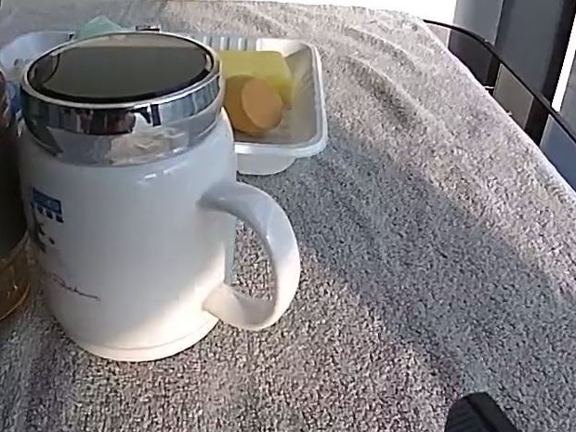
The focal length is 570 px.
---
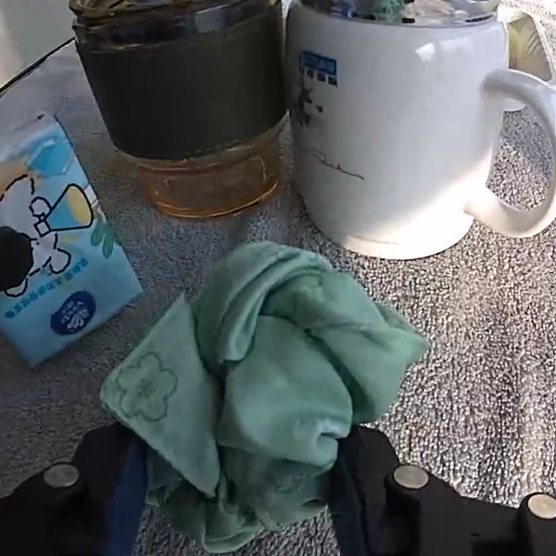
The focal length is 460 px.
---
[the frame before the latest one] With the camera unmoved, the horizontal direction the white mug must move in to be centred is right.
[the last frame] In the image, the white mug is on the right.
